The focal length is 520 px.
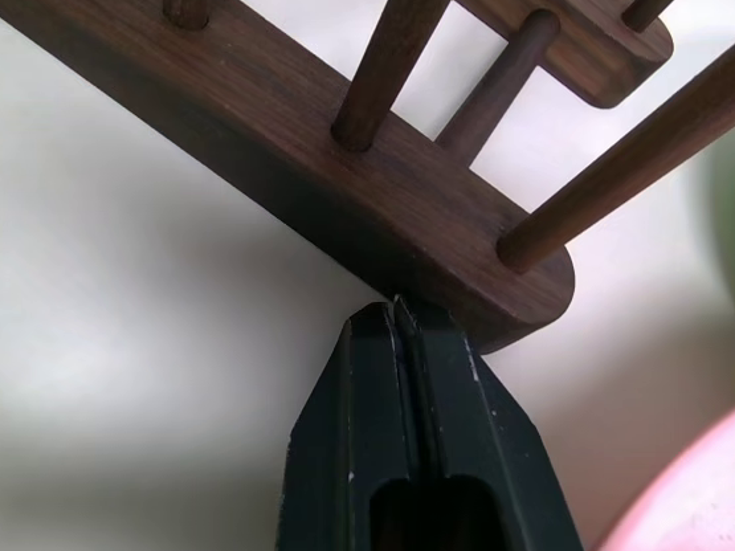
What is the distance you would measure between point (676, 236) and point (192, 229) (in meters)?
0.128

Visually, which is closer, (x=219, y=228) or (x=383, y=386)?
(x=383, y=386)

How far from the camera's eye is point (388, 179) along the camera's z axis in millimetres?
94

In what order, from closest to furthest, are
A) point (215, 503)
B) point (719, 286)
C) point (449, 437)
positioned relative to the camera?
point (449, 437) → point (215, 503) → point (719, 286)

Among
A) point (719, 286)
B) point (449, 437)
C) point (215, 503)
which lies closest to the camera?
point (449, 437)

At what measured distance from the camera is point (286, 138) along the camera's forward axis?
94mm

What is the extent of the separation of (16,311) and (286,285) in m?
0.048

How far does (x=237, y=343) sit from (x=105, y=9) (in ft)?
0.217

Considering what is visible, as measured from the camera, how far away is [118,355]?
0.089m

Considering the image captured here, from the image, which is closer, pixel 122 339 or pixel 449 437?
pixel 449 437

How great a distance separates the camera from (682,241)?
14.6 cm

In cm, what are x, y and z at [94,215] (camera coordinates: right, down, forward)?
(-5.2, -1.2, 9.7)

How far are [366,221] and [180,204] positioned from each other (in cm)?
3.8

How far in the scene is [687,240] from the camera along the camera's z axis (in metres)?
0.148

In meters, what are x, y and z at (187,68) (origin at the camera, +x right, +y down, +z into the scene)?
(-0.033, -0.038, 0.094)

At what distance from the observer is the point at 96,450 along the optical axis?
83mm

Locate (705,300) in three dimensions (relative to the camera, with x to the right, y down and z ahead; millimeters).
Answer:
(87, 6, 138)

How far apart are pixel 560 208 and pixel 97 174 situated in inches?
3.35

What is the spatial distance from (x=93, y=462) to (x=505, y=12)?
0.527 feet

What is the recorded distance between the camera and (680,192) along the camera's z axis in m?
0.158

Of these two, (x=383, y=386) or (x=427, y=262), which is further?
(x=427, y=262)

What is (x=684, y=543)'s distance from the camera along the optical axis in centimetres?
9.9

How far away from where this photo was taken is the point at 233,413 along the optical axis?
92 millimetres
